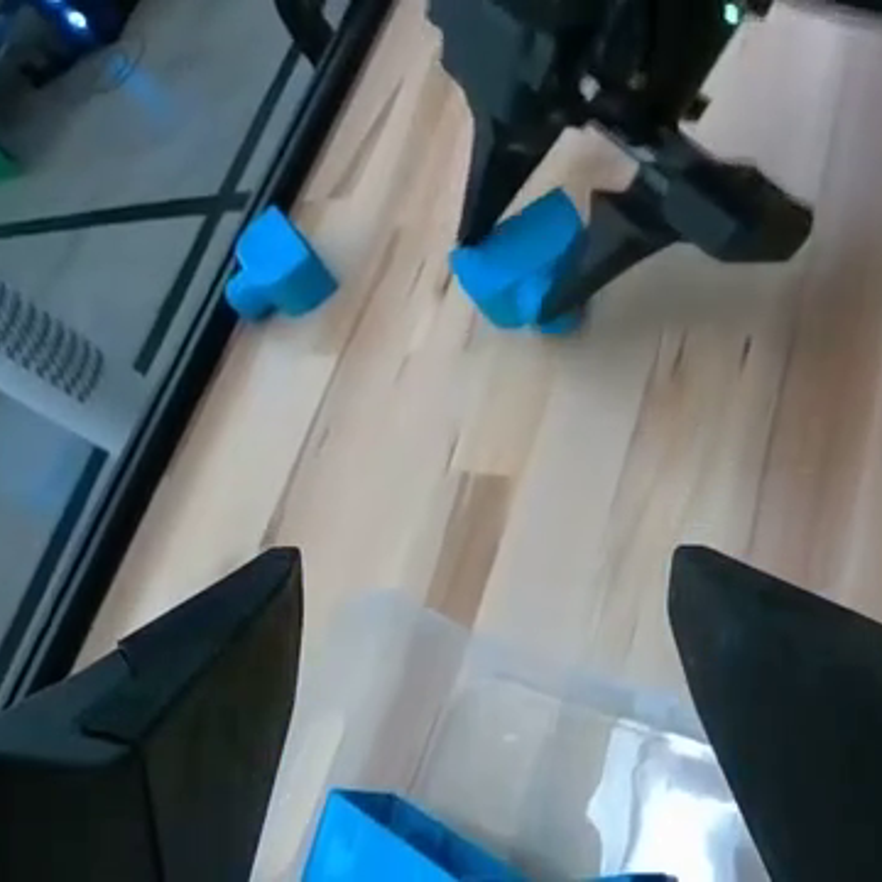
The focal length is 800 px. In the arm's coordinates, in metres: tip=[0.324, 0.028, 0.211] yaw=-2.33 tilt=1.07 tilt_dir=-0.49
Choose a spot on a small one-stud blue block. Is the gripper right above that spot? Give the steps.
Small one-stud blue block: at (282, 282)
Spot straight below the gripper: (723, 851)
Gap right in the image ≈ -0.167 m
Gap up in the image ≈ 0.301 m
Image right, in the arm's axes = (cos(yaw), sin(yaw)) = (cos(-2.33), sin(-2.33)) = (-0.688, -0.725)
Image up, in the arm's axes = (-sin(yaw), cos(yaw)) = (0.725, -0.688)
Move = gap right · image right + gap up · image up = -0.167 · (-0.688, -0.725) + 0.301 · (0.725, -0.688) = (0.333, -0.086) m
Goal = tip + move = (0.324, 0.028) + (0.333, -0.086) = (0.657, -0.058) m
Length of the move = √(0.333² + (-0.086)²) = 0.344 m
Lined up (within 0.02 m)? 0.344 ≥ 0.02, so no
